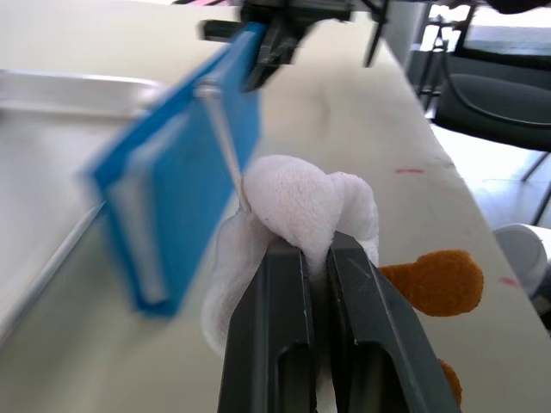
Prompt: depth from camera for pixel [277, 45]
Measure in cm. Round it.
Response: 22 centimeters

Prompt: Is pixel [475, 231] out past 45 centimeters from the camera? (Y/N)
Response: N

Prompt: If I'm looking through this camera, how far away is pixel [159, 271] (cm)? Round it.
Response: 13 centimeters

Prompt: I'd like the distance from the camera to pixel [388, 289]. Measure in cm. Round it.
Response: 7 centimeters

